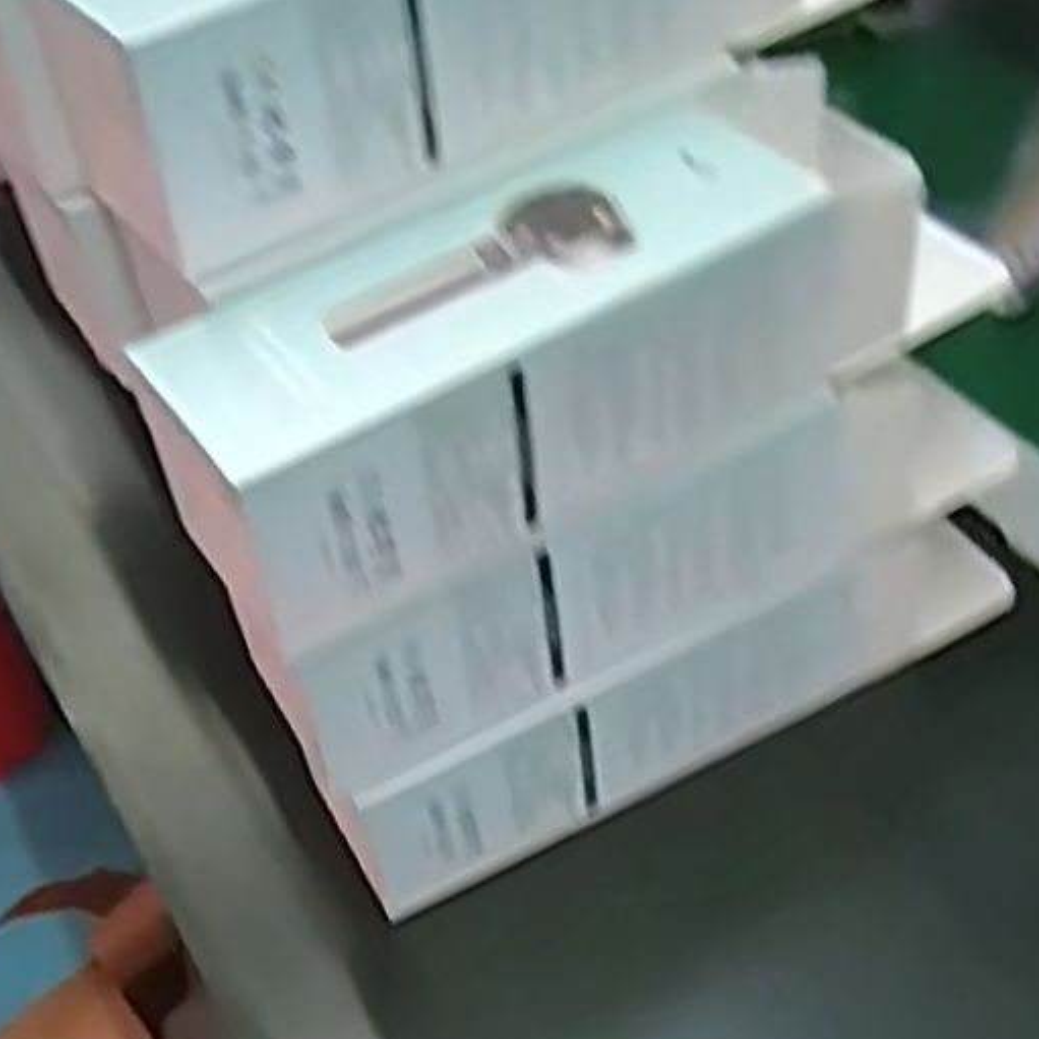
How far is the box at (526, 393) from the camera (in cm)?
36.6
